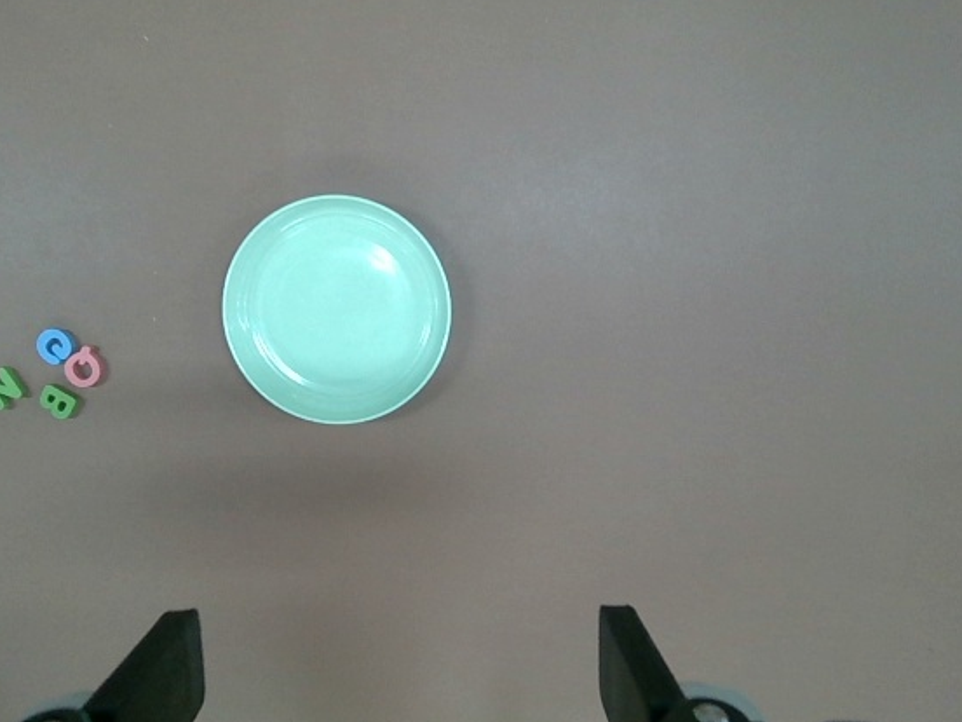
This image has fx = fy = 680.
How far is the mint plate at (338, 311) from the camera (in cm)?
59.1
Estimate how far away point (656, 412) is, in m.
0.619
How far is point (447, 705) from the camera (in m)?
0.664
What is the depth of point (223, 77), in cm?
58.6
